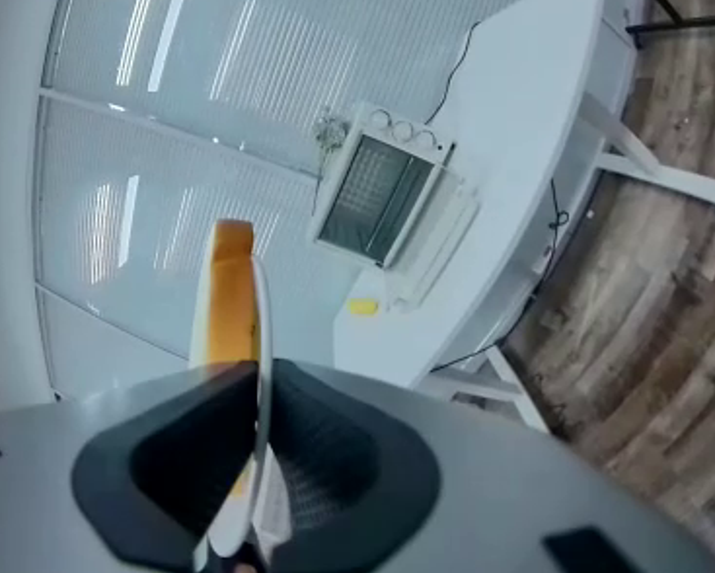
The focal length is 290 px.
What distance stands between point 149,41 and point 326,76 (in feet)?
2.294

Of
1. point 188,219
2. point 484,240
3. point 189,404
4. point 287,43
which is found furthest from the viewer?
point 188,219

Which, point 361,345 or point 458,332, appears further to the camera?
point 361,345

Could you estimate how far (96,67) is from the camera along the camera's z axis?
2.089 ft

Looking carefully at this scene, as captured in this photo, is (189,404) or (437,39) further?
(437,39)

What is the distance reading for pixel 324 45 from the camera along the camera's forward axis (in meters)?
0.779

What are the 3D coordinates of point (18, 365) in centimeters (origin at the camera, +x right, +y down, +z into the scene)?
(-267.2, 89.5, 145.9)

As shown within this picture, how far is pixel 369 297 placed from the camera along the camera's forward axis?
100.9cm

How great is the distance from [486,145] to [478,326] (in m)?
0.994

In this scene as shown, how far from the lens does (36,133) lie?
688mm

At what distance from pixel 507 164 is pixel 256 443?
0.599m

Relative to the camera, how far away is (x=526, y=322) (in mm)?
1350

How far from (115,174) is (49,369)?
1.863 metres

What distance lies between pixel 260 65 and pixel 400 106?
0.511m

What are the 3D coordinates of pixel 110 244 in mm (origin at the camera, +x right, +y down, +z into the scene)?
(-1126, -145, 1040)

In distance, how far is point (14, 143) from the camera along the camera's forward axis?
67.5cm

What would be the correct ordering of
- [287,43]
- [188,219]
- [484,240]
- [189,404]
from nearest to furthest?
[189,404], [484,240], [287,43], [188,219]

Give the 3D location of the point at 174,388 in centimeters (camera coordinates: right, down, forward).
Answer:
(-5.0, 3.2, 7.4)

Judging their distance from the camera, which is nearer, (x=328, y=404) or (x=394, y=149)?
(x=328, y=404)

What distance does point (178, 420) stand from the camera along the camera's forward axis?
62 millimetres

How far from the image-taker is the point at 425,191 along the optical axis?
789 mm

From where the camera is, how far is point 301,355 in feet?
4.691

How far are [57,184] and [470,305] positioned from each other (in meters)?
1.671
